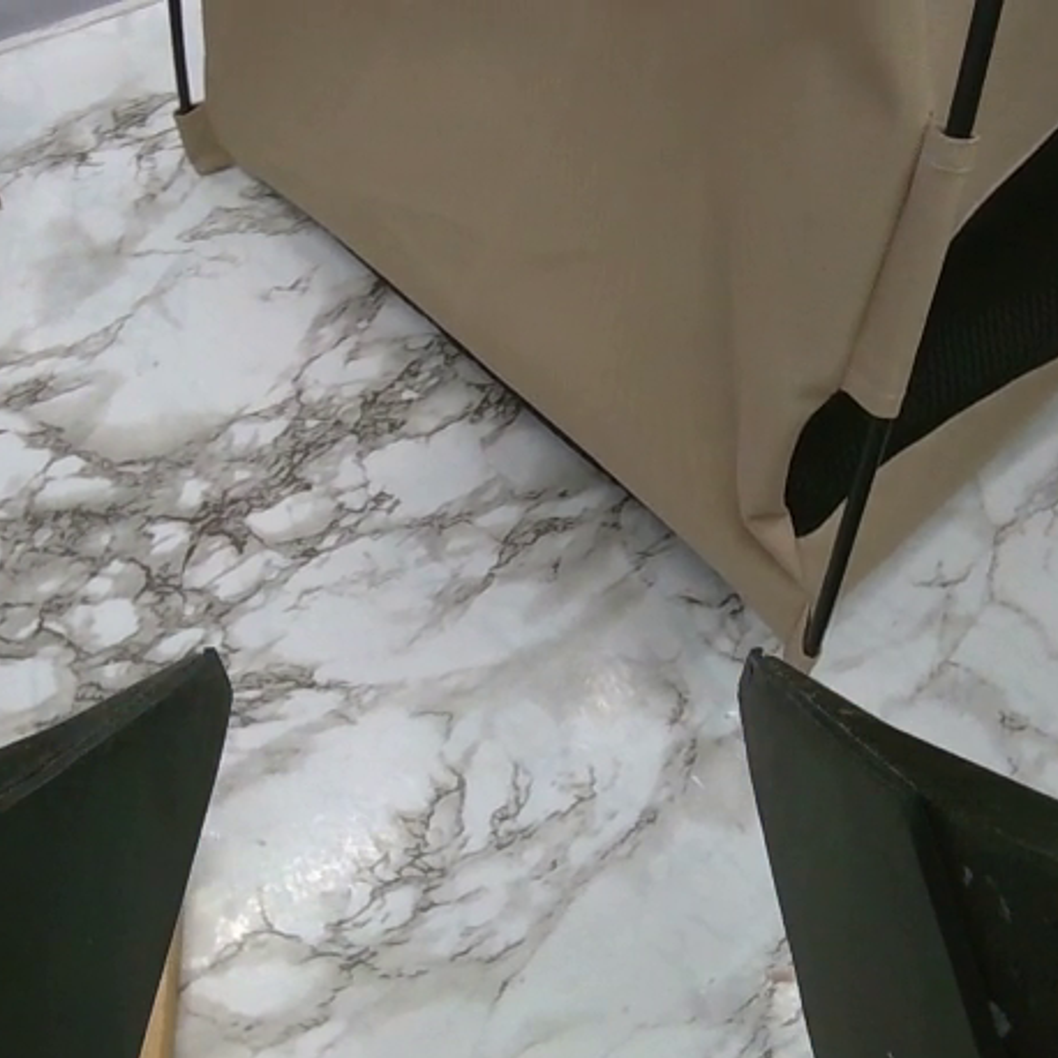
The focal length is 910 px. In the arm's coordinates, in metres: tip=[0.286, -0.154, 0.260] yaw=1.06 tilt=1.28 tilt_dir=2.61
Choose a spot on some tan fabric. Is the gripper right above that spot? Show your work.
Tan fabric: at (677, 213)
Spot straight below the gripper: (474, 840)
Error right in the image ≈ 0.059 m
Error up in the image ≈ 0.167 m
Image right, in the arm's axes = (cos(yaw), sin(yaw)) = (cos(1.06), sin(1.06)) = (0.489, 0.872)
Image up, in the arm's axes = (-sin(yaw), cos(yaw)) = (-0.872, 0.489)
Move = error right · image right + error up · image up = 0.059 · (0.489, 0.872) + 0.167 · (-0.872, 0.489) = (-0.117, 0.133) m
New position = tip + move = (0.286, -0.154) + (-0.117, 0.133) = (0.169, -0.021) m
Distance to move = √((-0.117)² + 0.133²) = 0.177 m
Lined up (within 0.02 m)? 0.177 ≥ 0.02, so no
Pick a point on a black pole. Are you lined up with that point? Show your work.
Black pole: at (830, 594)
Spot straight below the gripper: (474, 840)
Error right in the image ≈ 0.122 m
Error up in the image ≈ 0.072 m
Image right, in the arm's axes = (cos(yaw), sin(yaw)) = (cos(1.06), sin(1.06)) = (0.489, 0.872)
Image up, in the arm's axes = (-sin(yaw), cos(yaw)) = (-0.872, 0.489)
Move = error right · image right + error up · image up = 0.122 · (0.489, 0.872) + 0.072 · (-0.872, 0.489) = (-0.003, 0.142) m
New position = tip + move = (0.286, -0.154) + (-0.003, 0.142) = (0.283, -0.012) m
Distance to move = √((-0.003)² + 0.142²) = 0.142 m
Lined up (within 0.02 m)? 0.142 ≥ 0.02, so no
